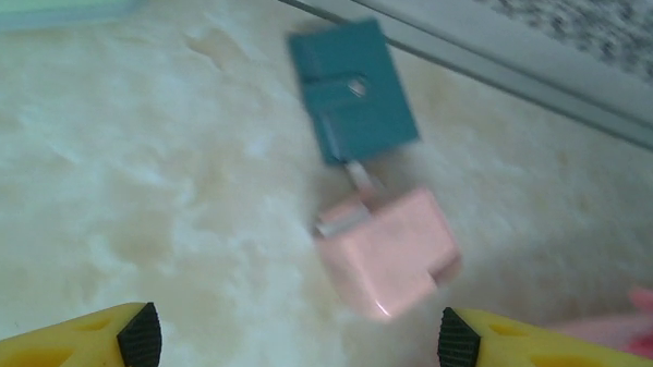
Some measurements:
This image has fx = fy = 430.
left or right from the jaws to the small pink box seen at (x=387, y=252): right
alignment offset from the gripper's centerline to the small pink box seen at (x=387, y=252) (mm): right 55, down 91
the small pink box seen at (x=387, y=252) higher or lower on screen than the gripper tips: higher
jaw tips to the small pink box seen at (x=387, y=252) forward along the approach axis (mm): 150
